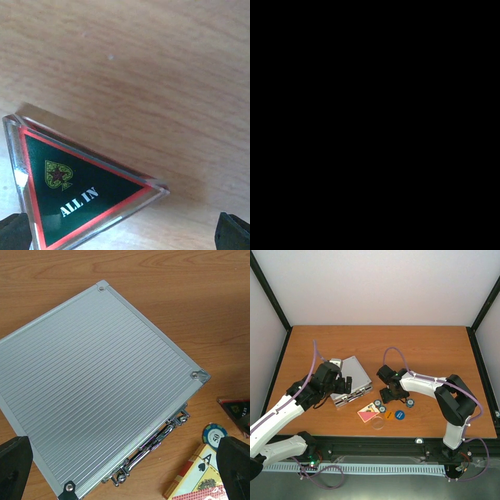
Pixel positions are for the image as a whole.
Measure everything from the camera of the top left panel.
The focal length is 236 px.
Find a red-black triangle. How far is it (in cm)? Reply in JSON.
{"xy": [78, 186], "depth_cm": 9.9}
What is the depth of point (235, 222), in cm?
8.1
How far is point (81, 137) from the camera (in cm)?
9.7
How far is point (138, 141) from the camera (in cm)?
9.8
